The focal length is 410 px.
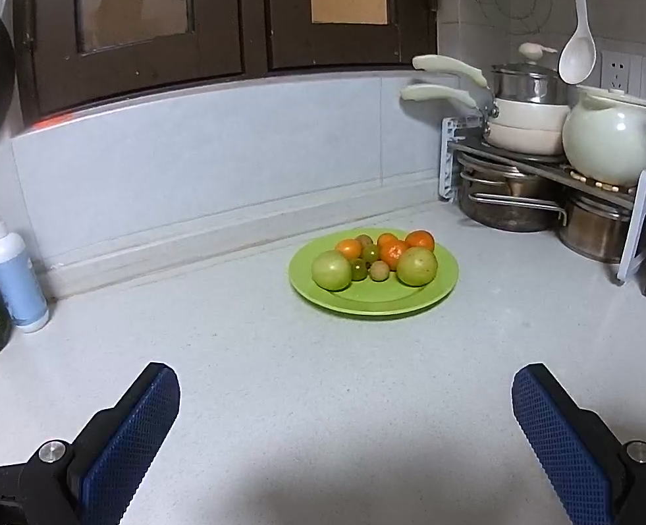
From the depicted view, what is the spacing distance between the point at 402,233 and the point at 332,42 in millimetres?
359

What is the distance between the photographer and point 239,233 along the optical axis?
630 millimetres

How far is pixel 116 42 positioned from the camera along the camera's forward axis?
1.646ft

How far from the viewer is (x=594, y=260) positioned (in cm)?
54.2

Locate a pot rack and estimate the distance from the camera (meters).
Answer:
[542,172], 0.540 meters

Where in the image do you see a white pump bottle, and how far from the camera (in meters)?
[15,278], 0.415 meters

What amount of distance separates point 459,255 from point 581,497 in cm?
54.7

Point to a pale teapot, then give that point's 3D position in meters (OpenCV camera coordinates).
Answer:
(611, 139), at (0.382, -0.162, 0.422)

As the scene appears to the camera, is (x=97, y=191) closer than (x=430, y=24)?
Yes

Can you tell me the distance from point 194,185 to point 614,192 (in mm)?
611

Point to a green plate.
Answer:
[371, 304]

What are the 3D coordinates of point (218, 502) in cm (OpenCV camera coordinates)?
(-8.1, 18.2, 26.2)

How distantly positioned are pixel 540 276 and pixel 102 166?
2.105 feet

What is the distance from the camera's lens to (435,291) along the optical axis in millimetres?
475

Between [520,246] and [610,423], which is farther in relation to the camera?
[520,246]

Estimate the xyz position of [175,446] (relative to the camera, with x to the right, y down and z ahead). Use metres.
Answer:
(-0.129, 0.159, 0.309)

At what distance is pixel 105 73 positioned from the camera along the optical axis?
50.3 cm

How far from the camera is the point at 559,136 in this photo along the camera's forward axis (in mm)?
555

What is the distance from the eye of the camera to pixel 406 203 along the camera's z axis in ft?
2.477

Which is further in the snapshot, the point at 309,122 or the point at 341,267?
the point at 309,122

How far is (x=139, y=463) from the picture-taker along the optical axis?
86mm
